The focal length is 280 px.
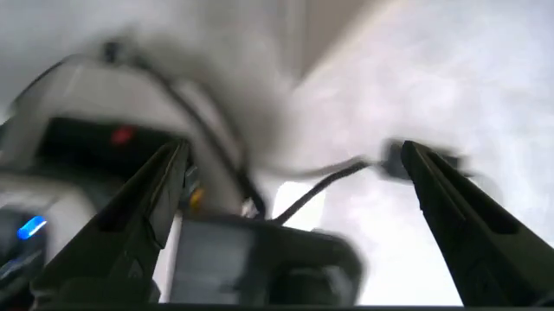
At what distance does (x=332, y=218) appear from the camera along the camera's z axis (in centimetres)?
79.7

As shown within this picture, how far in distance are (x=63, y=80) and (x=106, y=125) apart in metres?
0.10

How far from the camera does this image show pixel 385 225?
0.80 meters

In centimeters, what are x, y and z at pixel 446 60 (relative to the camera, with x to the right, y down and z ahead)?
(45.6, -25.2, 75.6)

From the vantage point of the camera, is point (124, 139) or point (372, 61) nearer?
point (124, 139)

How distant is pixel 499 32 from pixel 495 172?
1.245 feet

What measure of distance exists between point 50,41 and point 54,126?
1.241 ft

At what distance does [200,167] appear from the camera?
1.784 ft

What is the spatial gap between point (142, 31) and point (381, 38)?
623 millimetres

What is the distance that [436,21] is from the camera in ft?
2.44

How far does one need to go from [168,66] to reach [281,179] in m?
0.43

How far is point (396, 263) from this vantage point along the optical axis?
813 millimetres

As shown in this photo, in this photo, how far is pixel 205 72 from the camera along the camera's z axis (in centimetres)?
74.8

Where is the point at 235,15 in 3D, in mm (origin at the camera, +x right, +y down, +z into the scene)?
(-105, -360, 732)

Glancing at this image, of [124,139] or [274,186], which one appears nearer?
[124,139]

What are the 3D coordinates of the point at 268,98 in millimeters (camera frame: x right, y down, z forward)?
(-18, -150, 759)

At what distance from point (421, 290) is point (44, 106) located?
40.02 inches

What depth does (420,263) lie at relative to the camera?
814 millimetres

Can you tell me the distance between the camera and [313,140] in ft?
2.54

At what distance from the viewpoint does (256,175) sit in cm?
78.3
